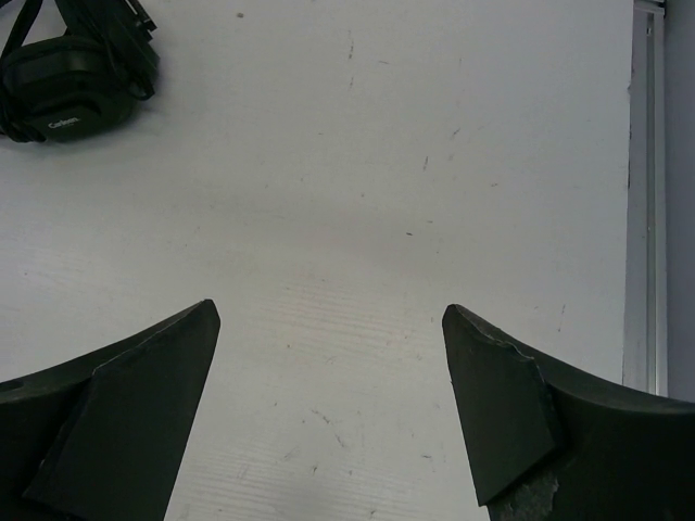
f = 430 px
**Question:** How far does the headphones @ (68, 79) lie from the point of view of this shot (millimetres)?
**Answer:** 301 mm.

**Question:** Depth estimate for point (425, 241), please. In millimetres, please.
**Answer:** 355 mm.

**Question:** What depth would a depth sensor at the camera report for point (160, 90) (millimetres)?
**Answer:** 375 mm.

